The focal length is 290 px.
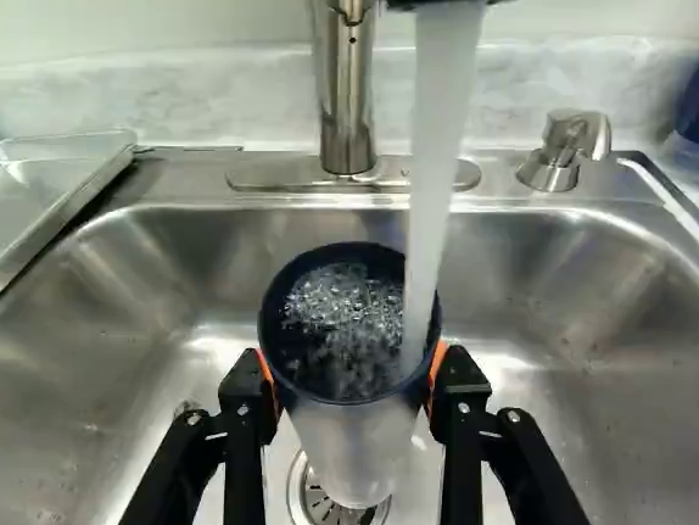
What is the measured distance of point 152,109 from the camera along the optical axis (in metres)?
0.357

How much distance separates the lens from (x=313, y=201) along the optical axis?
28.3 cm

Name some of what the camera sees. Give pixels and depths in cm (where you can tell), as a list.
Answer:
- drain (325,509): 29.3 cm
- cup (354,446): 11.1 cm
- tray (54,197)

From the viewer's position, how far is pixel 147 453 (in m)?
0.312

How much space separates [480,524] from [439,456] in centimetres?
27.4

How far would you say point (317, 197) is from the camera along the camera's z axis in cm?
28.3

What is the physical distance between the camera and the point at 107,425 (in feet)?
0.953

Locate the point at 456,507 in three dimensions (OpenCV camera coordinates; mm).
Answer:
(32, 74, 83)

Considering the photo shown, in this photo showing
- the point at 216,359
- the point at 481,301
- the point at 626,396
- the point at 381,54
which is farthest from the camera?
the point at 216,359

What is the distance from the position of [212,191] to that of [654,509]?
472 millimetres

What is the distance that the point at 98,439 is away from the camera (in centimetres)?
27.9

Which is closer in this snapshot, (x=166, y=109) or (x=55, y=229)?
(x=55, y=229)

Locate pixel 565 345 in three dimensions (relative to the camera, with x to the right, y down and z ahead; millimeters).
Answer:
(238, 92, 312)

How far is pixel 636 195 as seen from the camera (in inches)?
10.38

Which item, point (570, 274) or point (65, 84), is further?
point (65, 84)

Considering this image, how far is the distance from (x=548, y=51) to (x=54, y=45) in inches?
21.21

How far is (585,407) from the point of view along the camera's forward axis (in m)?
0.288

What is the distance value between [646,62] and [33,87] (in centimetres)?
66.8
